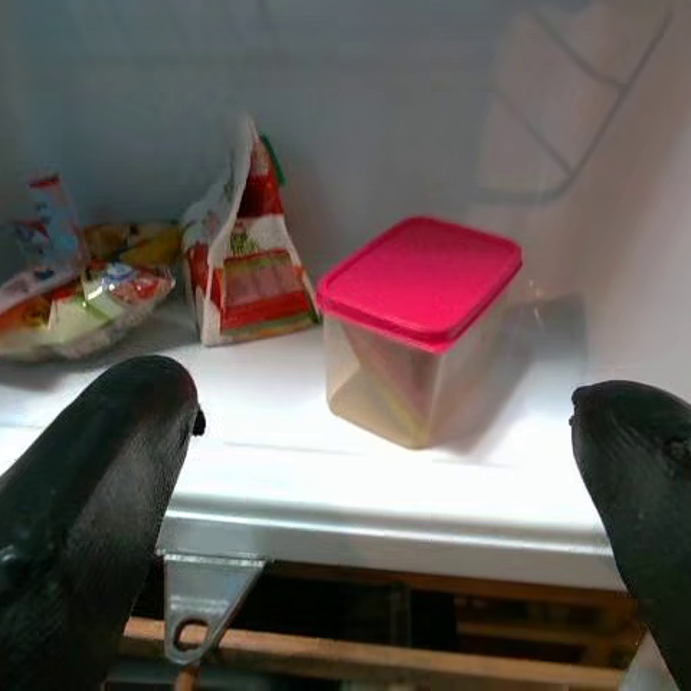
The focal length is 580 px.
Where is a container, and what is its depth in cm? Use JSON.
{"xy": [413, 305], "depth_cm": 22.3}
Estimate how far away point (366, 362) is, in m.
0.239
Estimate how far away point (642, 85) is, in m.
0.251
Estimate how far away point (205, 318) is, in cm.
29.6
